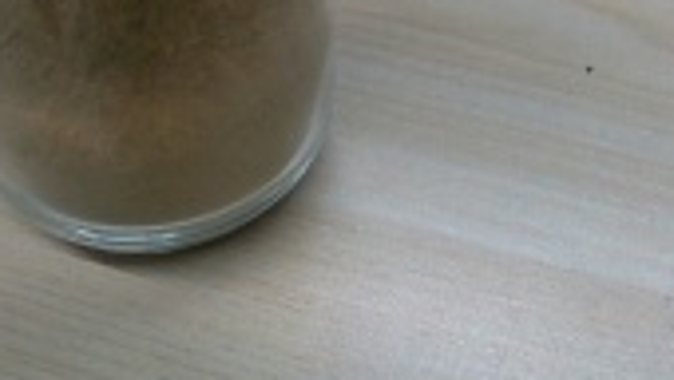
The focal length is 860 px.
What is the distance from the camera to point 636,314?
172 mm

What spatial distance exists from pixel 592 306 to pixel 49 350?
10.6 cm

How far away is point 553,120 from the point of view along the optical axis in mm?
204

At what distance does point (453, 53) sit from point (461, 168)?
38 mm

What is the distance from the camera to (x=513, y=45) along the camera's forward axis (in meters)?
0.220

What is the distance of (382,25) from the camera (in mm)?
224

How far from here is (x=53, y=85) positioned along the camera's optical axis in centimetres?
13.6

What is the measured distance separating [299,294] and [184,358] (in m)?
0.026

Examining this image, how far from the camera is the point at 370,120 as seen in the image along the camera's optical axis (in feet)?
0.668

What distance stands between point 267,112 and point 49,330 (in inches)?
2.41

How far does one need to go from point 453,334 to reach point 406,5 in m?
0.098

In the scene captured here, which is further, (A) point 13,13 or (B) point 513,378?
(B) point 513,378

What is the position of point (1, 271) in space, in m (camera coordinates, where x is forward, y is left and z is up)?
(0.176, 0.069, -0.017)

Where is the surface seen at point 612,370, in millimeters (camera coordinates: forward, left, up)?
(165, -51, -33)

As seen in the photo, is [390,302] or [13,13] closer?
[13,13]

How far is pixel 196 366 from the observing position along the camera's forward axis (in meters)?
0.164

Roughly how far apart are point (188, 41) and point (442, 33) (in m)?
0.102

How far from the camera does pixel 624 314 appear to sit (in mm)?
172

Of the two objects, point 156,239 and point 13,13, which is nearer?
point 13,13

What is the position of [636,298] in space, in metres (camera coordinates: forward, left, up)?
(0.174, -0.058, -0.021)

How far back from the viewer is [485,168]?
7.65 inches
